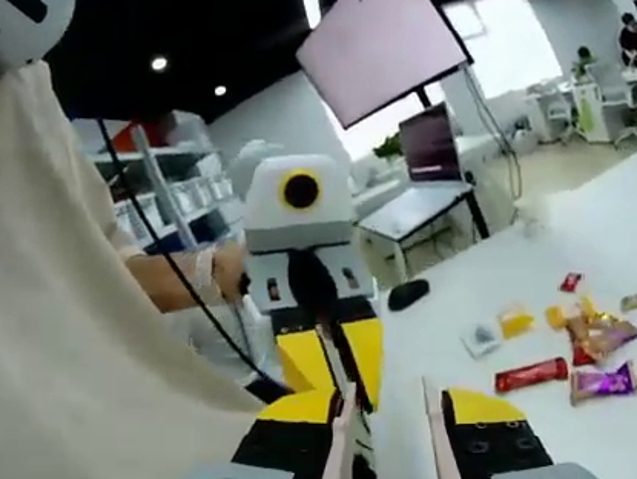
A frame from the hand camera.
**How much further away from here is pixel <249, 99> than pixel <292, 37> in m?**
0.94 m

**How much further away from here is pixel <605, 33> than pixel <528, 227> in m?**
2.49 m

**How much further away from here is pixel <438, 237> than pixel <166, 152> in m?**
0.64 m

**How far does pixel <518, 118> lie from the point of view of this shot in m?**
4.12 m

